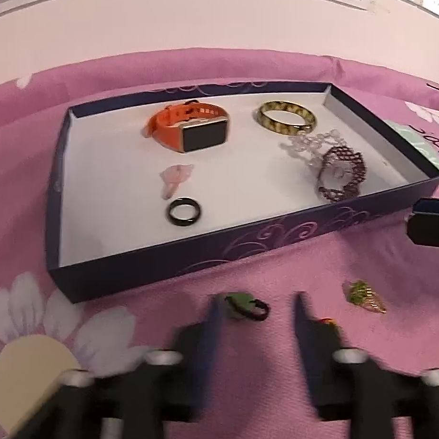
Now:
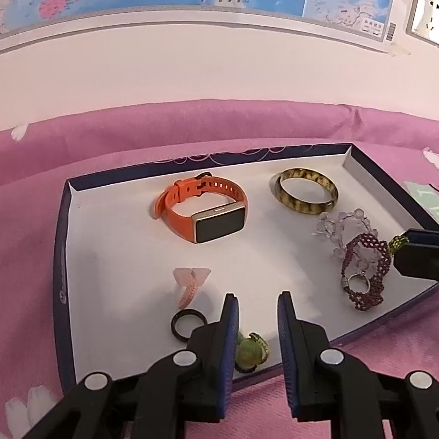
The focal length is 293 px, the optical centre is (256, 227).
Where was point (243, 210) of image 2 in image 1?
[225, 123]
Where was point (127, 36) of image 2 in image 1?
out of view
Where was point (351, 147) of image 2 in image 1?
[331, 86]
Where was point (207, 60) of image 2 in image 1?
[197, 13]
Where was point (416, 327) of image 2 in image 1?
[395, 230]
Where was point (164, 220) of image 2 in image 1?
[155, 137]
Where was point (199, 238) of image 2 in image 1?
[185, 148]
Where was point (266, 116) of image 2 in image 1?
[251, 63]
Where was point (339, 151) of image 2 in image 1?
[319, 90]
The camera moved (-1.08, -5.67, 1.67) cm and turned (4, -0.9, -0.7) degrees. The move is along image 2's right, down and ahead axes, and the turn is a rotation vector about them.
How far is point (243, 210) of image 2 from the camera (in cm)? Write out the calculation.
Same point in image 1: (225, 123)
Lens distortion: too large to triangulate
Depth by eye: about 21.7 cm
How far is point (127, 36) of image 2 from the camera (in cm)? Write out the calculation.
Same point in image 1: out of view, so can't triangulate
Depth by eye: about 23.4 cm
